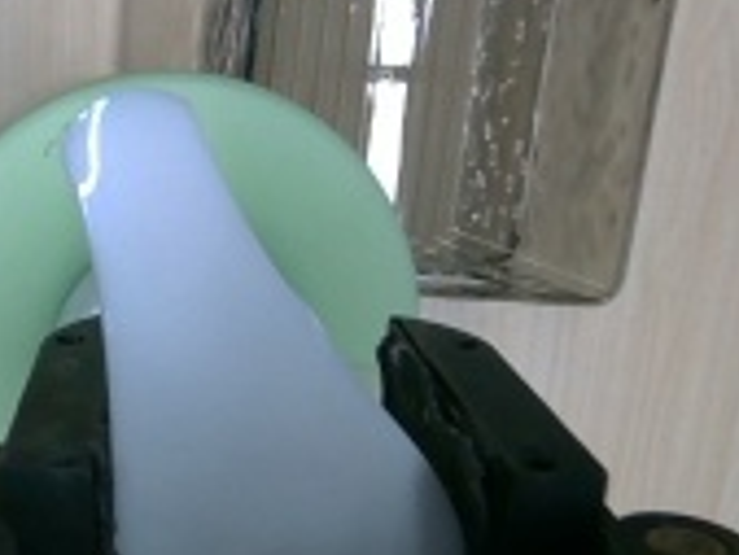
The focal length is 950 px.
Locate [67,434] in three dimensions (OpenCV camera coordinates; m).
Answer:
(-0.026, 0.013, 0.078)

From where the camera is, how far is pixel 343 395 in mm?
90

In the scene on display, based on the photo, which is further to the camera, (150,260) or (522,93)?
(522,93)

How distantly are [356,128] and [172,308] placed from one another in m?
0.324

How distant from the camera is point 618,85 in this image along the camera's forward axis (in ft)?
1.283

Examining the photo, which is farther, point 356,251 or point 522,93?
point 522,93

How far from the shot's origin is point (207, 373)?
0.089 metres

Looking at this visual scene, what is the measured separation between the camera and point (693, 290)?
49.3 centimetres

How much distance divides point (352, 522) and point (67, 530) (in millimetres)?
24

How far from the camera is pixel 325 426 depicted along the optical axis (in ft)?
0.287

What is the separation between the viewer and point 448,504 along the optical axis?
8.7 centimetres

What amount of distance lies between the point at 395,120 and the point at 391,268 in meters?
0.254

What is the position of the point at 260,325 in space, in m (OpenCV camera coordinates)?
(-0.011, 0.005, 0.094)

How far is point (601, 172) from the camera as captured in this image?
1.305 feet

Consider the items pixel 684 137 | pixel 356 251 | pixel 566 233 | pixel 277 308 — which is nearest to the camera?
pixel 277 308

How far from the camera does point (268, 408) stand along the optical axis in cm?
8.8

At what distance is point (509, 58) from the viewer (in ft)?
1.415

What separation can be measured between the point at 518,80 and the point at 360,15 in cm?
7.7

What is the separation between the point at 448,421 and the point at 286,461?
1.7cm

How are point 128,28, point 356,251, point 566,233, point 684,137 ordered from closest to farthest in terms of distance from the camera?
point 356,251, point 128,28, point 566,233, point 684,137

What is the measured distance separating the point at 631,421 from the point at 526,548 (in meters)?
0.433

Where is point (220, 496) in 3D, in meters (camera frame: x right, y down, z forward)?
(-0.013, 0.019, 0.081)

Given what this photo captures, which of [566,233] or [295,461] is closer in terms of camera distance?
[295,461]
